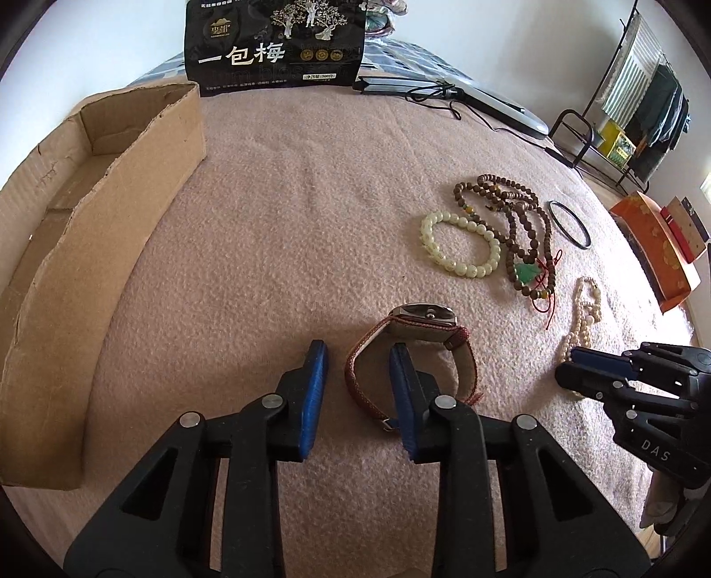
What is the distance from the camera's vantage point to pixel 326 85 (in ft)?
1.018

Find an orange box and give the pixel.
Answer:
[653,249]

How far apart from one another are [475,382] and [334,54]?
390 millimetres

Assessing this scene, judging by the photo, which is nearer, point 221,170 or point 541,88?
point 221,170

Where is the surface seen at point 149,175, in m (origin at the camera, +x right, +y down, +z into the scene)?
(-0.114, -0.058, 0.111)

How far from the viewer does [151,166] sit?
0.109 meters

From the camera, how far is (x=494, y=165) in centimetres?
26.1

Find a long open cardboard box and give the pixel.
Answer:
(76, 231)

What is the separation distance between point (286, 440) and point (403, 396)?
41mm

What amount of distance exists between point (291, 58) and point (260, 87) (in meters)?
0.057

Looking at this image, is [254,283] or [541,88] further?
[541,88]

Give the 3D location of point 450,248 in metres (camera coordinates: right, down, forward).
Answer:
(0.062, -0.021, 0.171)

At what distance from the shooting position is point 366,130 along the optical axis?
9.53 inches

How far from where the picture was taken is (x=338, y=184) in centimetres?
18.5

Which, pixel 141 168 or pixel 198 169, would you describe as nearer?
pixel 141 168

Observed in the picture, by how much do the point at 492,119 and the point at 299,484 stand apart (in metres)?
0.535

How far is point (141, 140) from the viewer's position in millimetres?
91

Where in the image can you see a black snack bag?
[276,45]

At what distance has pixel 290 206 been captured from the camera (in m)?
0.165

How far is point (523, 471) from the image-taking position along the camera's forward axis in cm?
4.7

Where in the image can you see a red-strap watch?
(413, 351)
